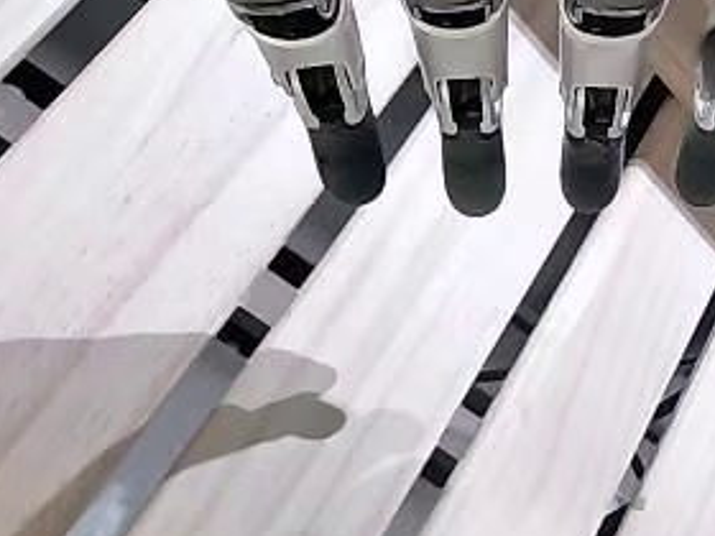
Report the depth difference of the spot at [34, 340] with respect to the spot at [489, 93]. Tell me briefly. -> 3.9 cm more distance.
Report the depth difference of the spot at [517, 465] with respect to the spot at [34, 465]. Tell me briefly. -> 4.6 cm more distance.
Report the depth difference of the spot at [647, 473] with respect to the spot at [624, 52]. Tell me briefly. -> 11.3 cm more distance.
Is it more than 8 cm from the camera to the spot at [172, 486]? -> yes
